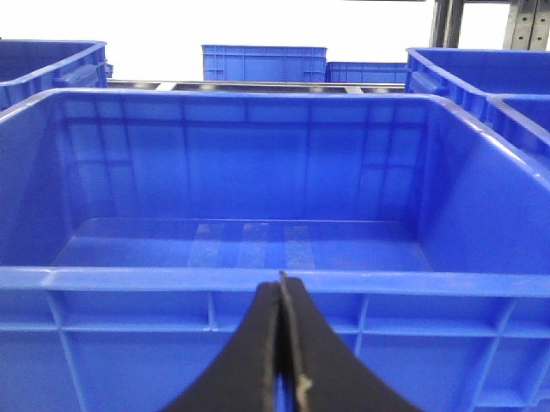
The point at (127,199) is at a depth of 50.9 centimeters.
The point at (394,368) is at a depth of 21.5 centimeters.
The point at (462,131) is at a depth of 38.6 centimeters.
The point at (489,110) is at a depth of 45.9 centimeters.
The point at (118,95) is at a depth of 45.2 centimeters.
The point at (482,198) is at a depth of 34.9 centimeters.
